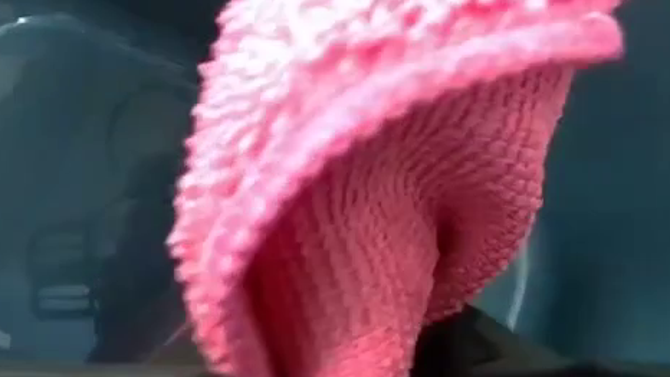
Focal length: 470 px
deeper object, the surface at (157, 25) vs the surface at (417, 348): the surface at (157, 25)
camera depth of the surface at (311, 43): 0.056 m
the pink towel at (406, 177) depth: 0.063 m
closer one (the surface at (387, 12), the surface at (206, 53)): the surface at (387, 12)
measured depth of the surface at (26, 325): 0.140 m
